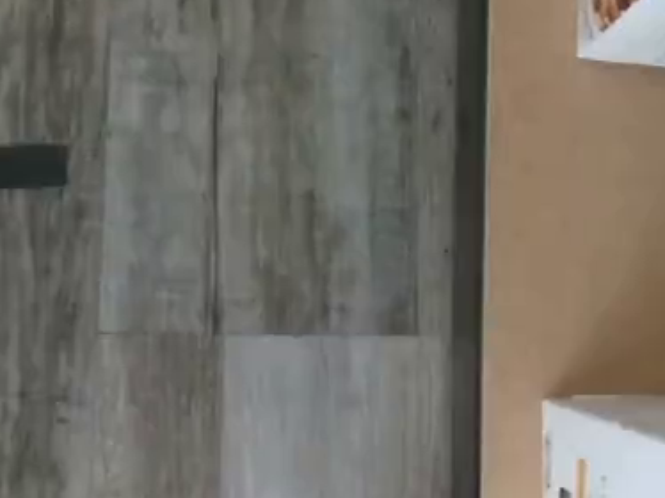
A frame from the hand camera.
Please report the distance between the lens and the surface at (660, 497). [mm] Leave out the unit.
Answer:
246
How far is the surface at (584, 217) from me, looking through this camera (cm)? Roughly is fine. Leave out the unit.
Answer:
39
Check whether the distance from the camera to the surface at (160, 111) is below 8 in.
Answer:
nope
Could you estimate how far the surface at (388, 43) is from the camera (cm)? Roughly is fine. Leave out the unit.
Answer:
47
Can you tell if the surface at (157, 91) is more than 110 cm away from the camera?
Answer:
nope
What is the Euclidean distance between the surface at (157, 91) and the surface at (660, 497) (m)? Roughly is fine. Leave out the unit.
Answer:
0.29
